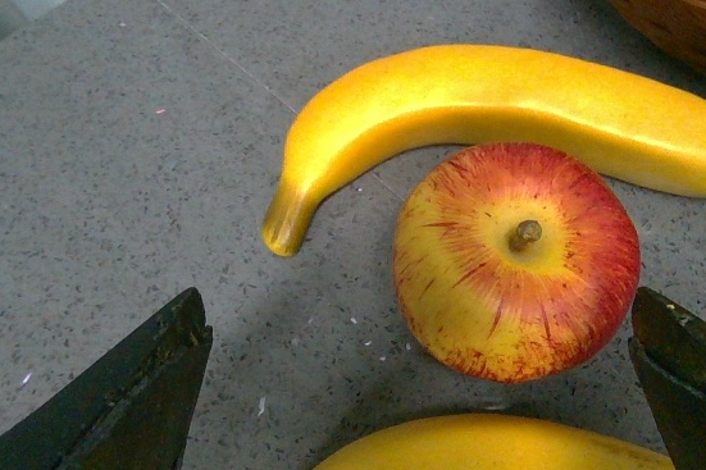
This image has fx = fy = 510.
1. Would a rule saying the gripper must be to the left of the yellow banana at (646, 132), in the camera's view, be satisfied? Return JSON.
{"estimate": "yes"}
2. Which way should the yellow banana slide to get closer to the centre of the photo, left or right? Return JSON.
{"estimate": "left"}
